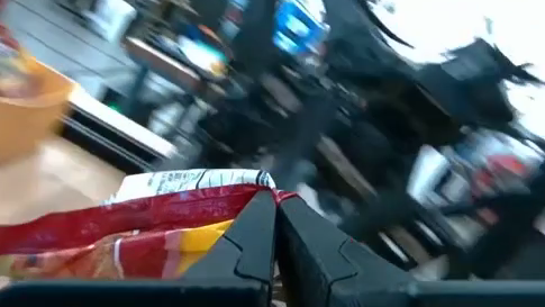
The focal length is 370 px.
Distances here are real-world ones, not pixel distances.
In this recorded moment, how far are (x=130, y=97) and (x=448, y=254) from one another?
4.812ft

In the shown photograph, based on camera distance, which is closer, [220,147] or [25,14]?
[220,147]

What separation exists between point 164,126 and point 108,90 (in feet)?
2.235

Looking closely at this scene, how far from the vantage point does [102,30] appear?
5.012m

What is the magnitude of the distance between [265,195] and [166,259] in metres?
0.038

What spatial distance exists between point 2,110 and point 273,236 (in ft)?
1.102

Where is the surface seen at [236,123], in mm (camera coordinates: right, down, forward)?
(-44, -37, 436)

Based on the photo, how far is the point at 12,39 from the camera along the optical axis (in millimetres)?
396

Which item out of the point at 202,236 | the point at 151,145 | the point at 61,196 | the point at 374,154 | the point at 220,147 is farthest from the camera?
the point at 151,145

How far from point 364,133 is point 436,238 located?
88 mm

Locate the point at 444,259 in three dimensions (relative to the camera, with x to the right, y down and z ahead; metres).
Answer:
(0.116, 0.072, 0.257)

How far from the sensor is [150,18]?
514.8cm

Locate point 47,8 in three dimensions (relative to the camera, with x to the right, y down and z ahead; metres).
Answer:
(-3.032, -1.956, 4.609)

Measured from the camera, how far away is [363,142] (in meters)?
0.275

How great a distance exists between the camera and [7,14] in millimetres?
3647

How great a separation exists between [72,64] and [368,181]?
150.39 inches

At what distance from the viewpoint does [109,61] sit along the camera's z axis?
4215 millimetres

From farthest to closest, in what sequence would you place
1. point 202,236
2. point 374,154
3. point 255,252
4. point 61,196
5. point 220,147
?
point 220,147 > point 61,196 > point 374,154 > point 202,236 > point 255,252

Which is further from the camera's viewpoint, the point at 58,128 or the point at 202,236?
the point at 58,128

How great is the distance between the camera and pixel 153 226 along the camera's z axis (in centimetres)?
11.8

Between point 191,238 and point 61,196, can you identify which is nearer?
point 191,238

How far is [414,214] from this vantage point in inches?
10.02

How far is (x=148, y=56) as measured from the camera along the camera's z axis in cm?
140.1
